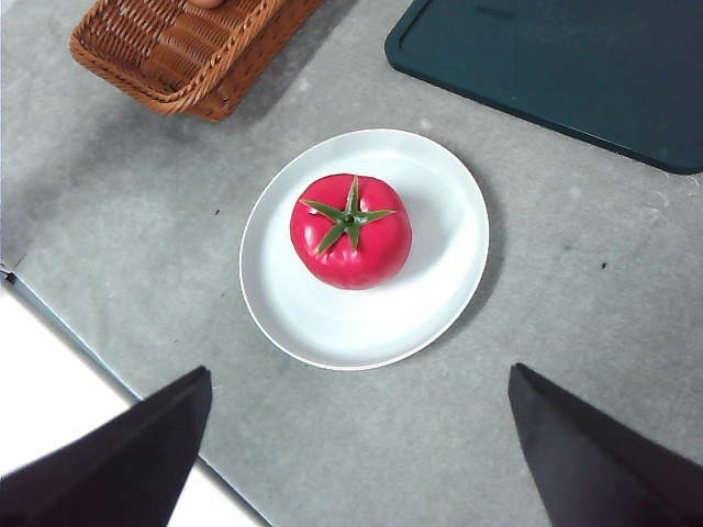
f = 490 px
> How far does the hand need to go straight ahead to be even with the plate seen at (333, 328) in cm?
21 cm
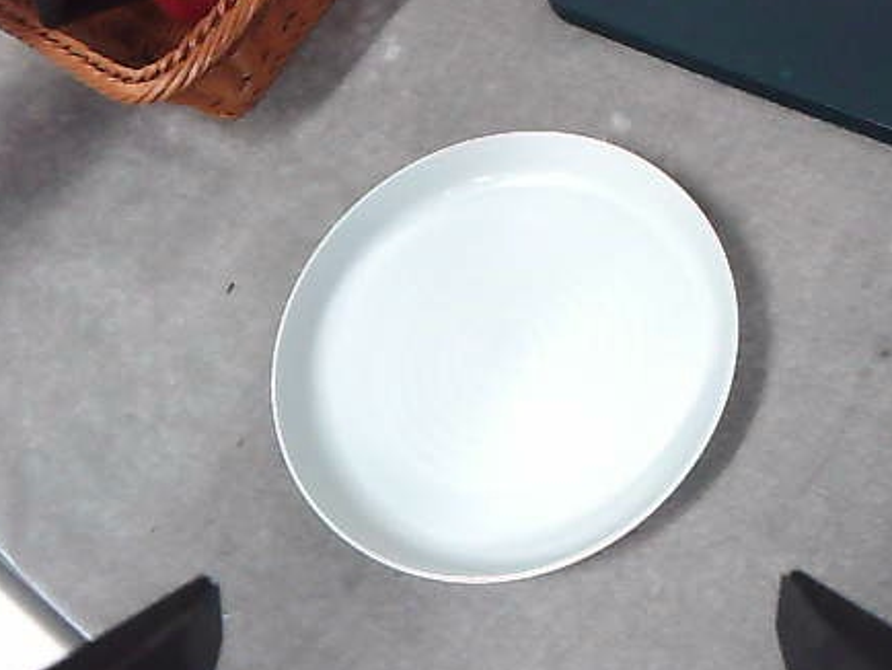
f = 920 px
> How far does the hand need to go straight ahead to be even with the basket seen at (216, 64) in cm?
34 cm
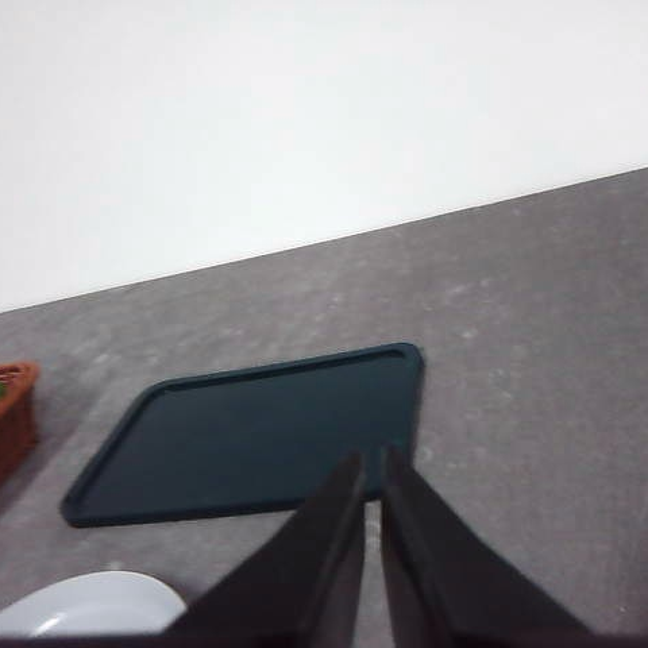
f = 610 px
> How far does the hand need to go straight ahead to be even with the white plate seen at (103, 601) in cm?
17 cm
